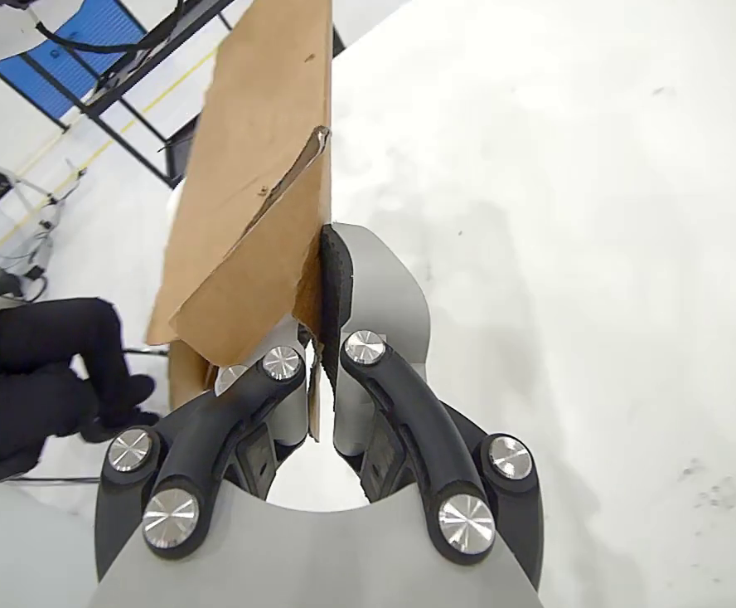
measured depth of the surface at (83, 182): 272.9 cm
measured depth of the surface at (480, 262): 29.3 cm
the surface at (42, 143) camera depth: 335.7 cm
